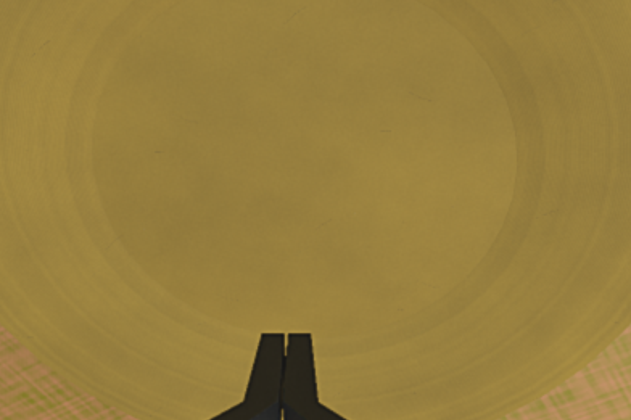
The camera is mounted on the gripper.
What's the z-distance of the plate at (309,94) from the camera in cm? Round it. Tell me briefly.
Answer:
Around 20 cm.
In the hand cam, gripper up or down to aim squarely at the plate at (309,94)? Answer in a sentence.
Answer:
Go up to aim at the plate at (309,94).
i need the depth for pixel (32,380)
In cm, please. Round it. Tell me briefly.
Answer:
Roughly 27 cm.
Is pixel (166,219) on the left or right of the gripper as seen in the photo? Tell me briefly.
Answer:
Left!
